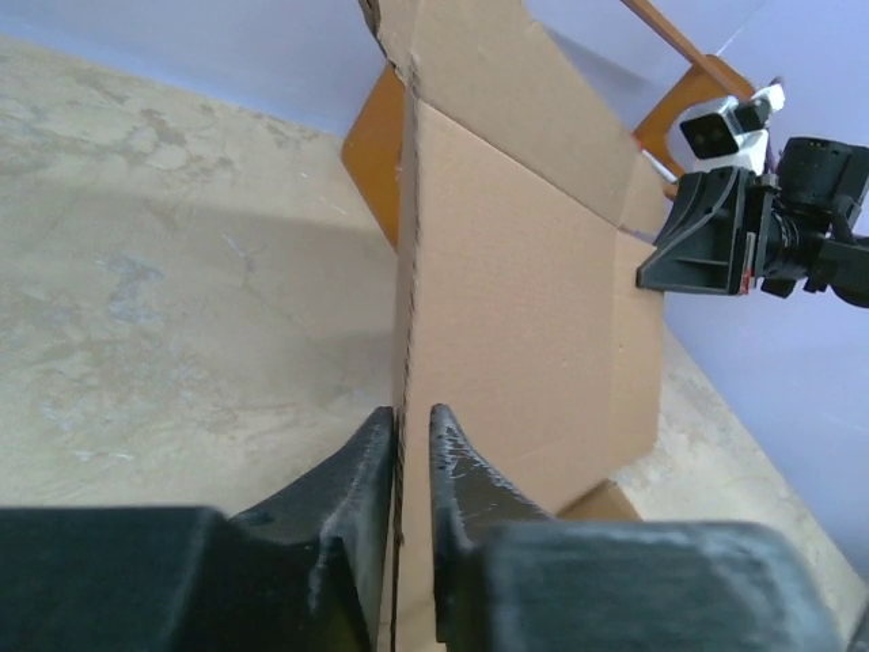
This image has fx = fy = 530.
Prompt: gripper axis vs the cardboard located at (526, 329): inside 0.05 meters? Answer in JSON.
Response: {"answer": false}

Prompt: Forward distance along the gripper's pointing direction, fingertips to the cardboard located at (526, 329)? Use meters. Answer in JSON.
Response: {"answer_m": 0.102}

